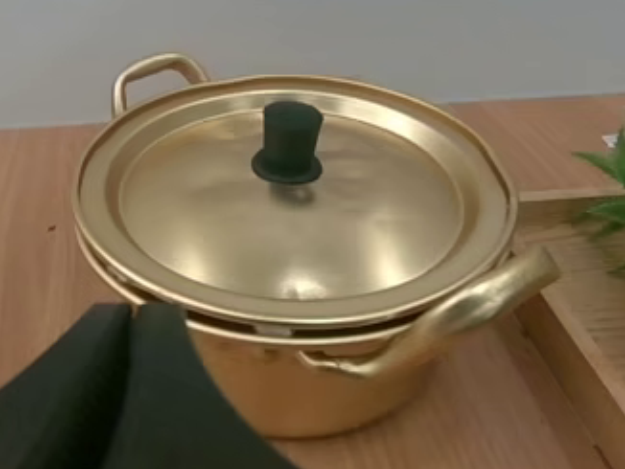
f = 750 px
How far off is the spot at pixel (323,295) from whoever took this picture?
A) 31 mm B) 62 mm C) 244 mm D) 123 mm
C
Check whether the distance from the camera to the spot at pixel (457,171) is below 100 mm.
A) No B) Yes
A
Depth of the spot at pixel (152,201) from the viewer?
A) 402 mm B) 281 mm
B
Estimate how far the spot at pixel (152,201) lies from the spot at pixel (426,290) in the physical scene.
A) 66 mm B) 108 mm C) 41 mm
B
